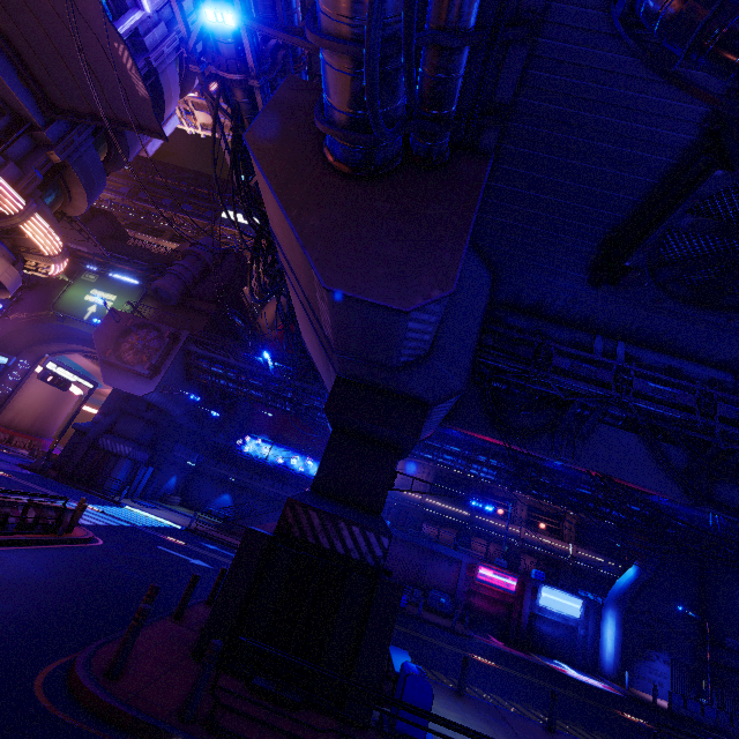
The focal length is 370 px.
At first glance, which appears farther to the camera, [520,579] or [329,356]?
[520,579]

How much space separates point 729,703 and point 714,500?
2310 centimetres

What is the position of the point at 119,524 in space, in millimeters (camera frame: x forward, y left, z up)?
(19516, 13204, -8203)

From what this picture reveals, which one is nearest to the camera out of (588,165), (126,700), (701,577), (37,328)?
(126,700)

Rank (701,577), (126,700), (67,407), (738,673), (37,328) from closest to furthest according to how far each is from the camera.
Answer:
1. (126,700)
2. (738,673)
3. (701,577)
4. (37,328)
5. (67,407)

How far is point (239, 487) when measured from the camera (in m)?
38.6

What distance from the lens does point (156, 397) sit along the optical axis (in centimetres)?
2950

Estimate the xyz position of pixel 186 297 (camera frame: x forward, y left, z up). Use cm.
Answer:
(3731, 1848, 729)

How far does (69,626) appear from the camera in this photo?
25.5 ft

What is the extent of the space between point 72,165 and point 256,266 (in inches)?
286

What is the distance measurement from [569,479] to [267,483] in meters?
28.4

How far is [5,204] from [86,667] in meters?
13.3

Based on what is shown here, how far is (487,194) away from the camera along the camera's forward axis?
1027 centimetres

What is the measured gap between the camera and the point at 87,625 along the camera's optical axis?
8078mm

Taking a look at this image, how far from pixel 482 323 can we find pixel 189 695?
36.6ft

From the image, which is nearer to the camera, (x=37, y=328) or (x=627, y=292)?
(x=627, y=292)

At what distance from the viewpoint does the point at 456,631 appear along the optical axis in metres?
23.4

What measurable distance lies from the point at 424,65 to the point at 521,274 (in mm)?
7254

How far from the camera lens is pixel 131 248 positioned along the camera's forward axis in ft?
143

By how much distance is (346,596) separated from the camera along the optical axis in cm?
859

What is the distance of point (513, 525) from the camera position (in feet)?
121

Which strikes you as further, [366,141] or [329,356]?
[329,356]

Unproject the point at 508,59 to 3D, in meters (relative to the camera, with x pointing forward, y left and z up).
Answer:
(7.19, -2.71, 6.03)
